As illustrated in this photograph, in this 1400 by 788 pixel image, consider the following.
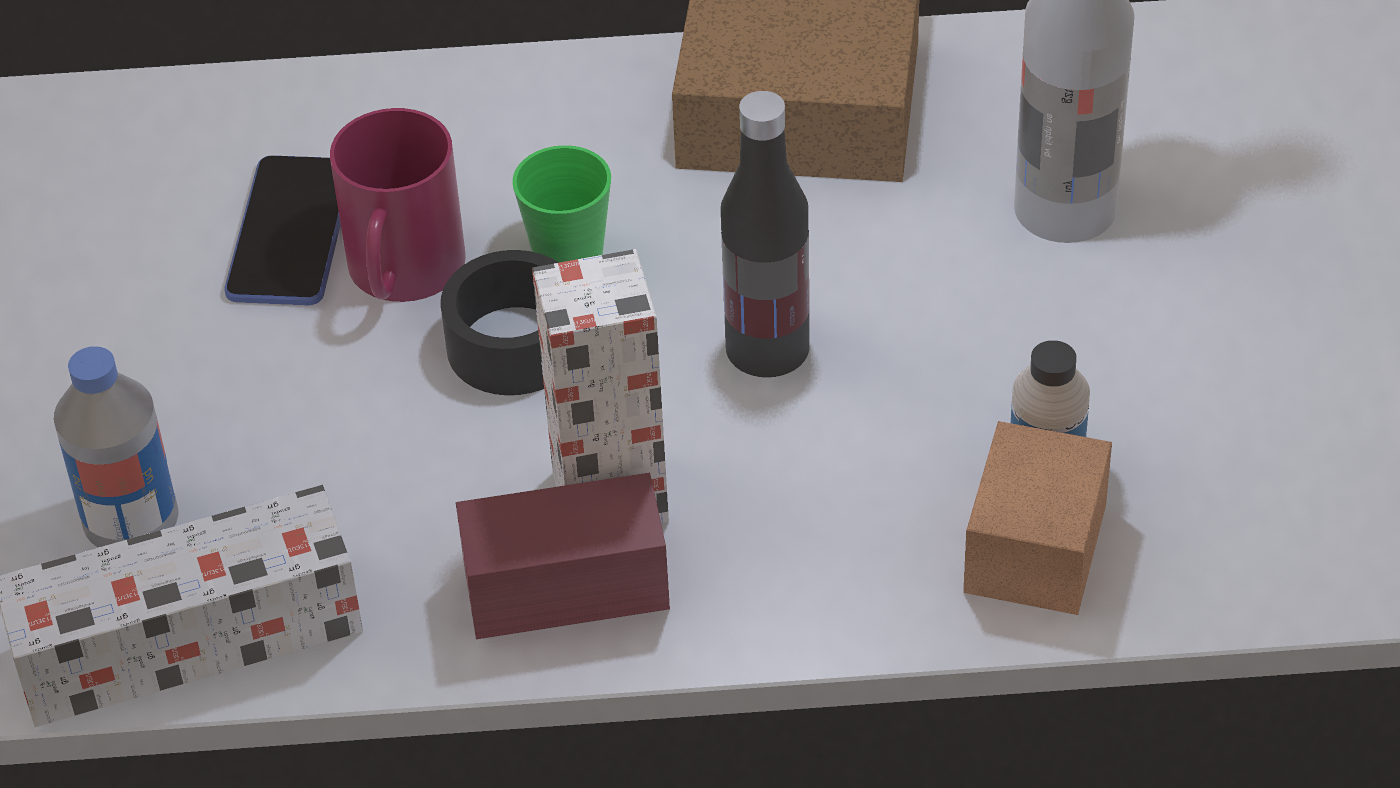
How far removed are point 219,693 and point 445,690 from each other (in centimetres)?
14.8

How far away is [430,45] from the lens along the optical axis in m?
3.653

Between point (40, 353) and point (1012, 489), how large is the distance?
0.715 metres

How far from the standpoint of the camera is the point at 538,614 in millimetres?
2059

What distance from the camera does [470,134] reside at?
2399mm

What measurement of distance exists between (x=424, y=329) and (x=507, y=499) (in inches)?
9.51

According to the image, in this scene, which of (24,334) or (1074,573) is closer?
(1074,573)

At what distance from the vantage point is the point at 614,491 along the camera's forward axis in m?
2.063

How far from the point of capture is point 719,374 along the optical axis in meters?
2.221

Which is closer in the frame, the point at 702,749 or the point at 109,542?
the point at 109,542

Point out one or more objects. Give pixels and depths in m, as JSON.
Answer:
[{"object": "mug", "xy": [401, 222], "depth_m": 2.221}]

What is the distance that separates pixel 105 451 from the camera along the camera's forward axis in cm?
205.0

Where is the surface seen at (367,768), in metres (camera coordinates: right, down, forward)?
(-0.314, 0.353, 2.957)

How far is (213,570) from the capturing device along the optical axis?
2018 mm

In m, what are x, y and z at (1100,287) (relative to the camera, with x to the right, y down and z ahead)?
(0.290, -0.077, 2.267)

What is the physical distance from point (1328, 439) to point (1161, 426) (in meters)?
0.114

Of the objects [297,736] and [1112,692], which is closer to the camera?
[297,736]

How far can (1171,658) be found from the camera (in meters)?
2.041
